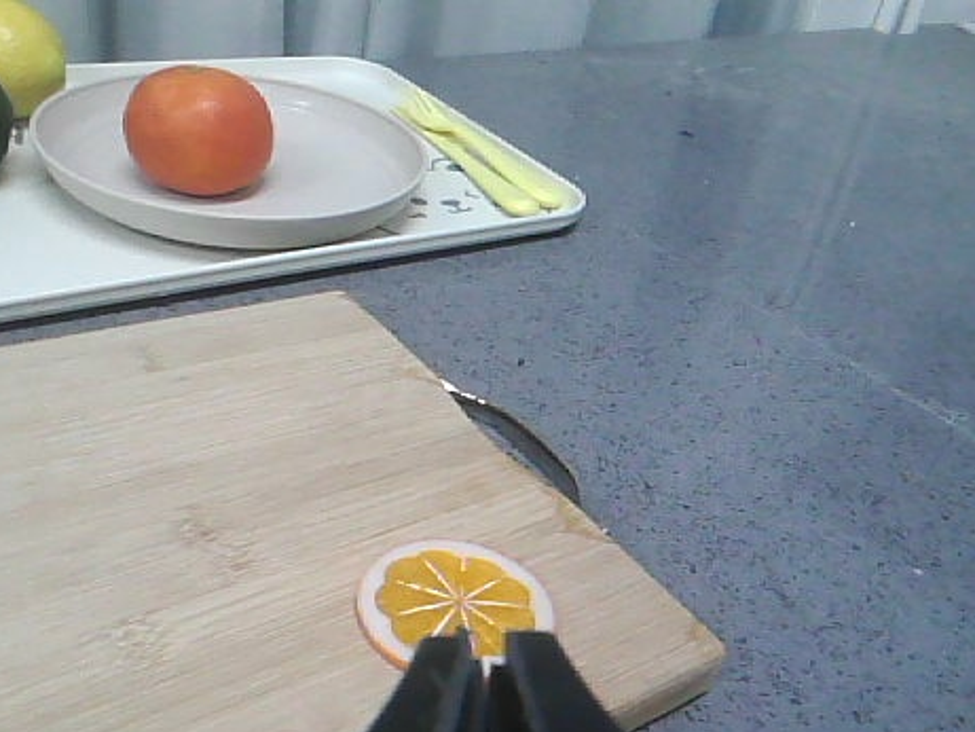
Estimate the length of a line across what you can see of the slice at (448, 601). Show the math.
Physical size ≈ 5.7 cm
Edges: (357, 608), (545, 595)
Size in pixels = √((545 − 357)² + (608 − 595)²) = 188 px
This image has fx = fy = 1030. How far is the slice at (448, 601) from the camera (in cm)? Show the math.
Depth = focal length × physical size ÷ size in pixels = 1030 × 5.7 ÷ 188 = 31.2 cm
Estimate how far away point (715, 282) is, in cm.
56.1
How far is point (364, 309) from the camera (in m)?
0.44
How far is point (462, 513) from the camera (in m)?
0.34
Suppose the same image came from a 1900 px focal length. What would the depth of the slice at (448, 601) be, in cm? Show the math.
Depth = focal length × physical size ÷ size in pixels = 1900 × 5.7 ÷ 188 = 57.6 cm
